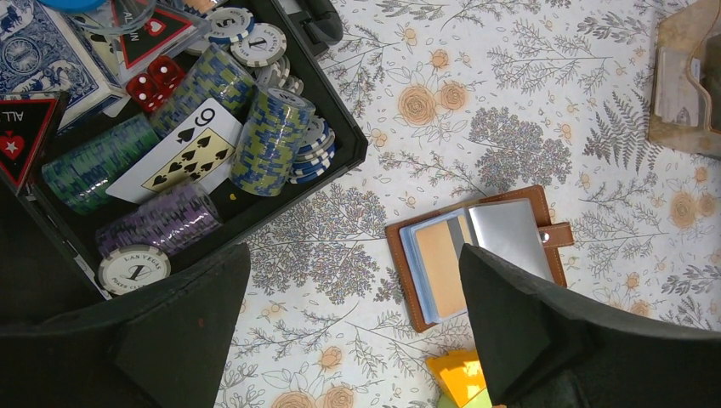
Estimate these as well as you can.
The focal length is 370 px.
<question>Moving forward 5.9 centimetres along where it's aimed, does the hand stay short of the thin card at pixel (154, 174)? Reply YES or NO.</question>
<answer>YES.</answer>
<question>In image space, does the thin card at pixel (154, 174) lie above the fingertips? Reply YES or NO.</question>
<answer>YES.</answer>
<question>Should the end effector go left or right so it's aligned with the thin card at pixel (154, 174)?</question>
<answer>Left.</answer>
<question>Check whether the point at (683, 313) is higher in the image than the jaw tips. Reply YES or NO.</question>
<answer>NO.</answer>
